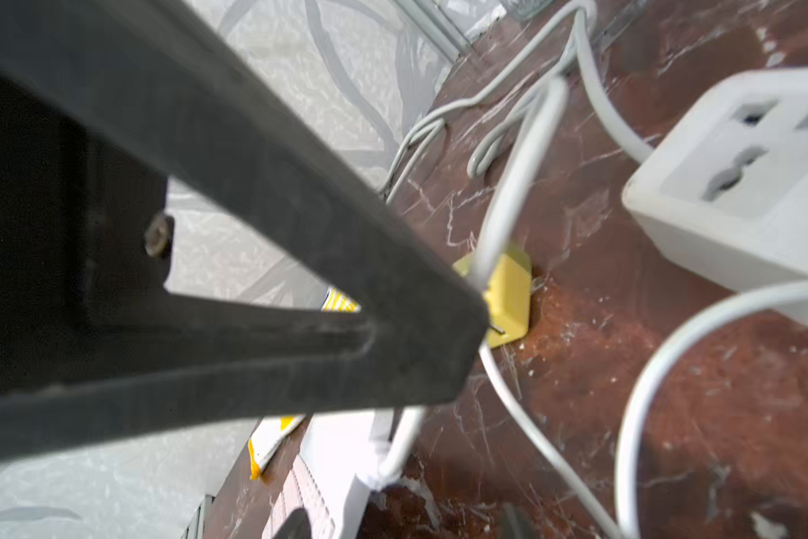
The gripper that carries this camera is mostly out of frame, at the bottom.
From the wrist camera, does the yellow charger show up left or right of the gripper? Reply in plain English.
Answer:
It's right for the yellow charger.
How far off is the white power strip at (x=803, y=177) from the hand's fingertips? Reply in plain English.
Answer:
12.3 cm.
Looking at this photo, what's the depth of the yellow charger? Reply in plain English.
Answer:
About 18.3 cm.
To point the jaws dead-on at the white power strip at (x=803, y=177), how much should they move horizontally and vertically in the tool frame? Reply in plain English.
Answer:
The gripper should go 9.4 cm right and 7.2 cm up.
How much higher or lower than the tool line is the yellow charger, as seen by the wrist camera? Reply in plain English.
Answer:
Nudge it 1.5 cm up.
